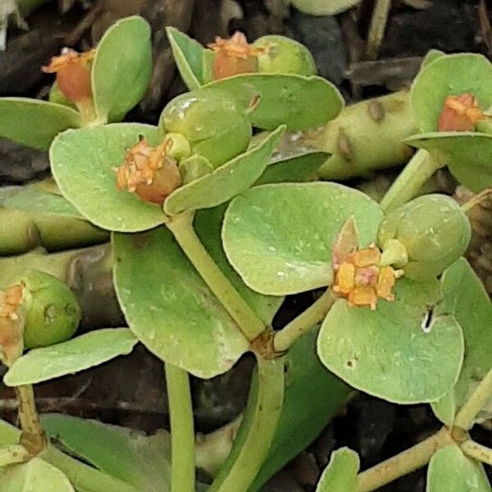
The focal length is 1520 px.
In camera coordinates, the euphorbia myrsinites flower near <360, 271> has a depth of 3.3 in.
A straight line from the green stem near <214, 275> to the green seed capsule near <208, 124> would be 0.4 in long.
The distance separating the green leaf near <293, 234> and the euphorbia myrsinites flower near <360, 271> is roughly 0.3 in.
